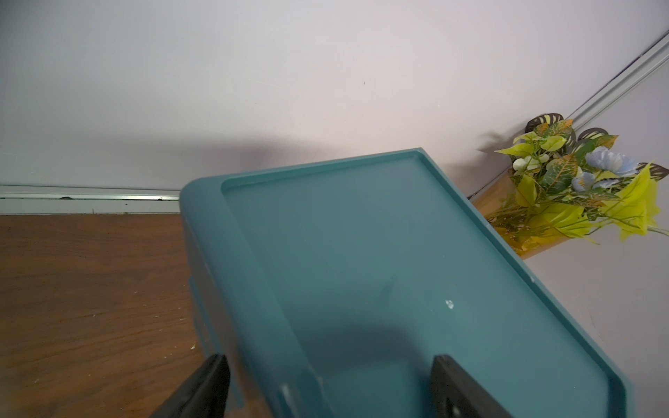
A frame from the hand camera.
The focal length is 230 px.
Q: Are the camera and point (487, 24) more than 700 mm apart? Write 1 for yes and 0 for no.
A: 0
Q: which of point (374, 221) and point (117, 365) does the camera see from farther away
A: Point (117, 365).
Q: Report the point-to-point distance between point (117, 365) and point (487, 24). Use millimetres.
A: 530 mm.
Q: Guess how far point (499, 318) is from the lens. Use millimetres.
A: 139 mm.
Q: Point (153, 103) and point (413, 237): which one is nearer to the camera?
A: Point (413, 237).
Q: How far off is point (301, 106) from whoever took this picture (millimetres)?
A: 295 mm.
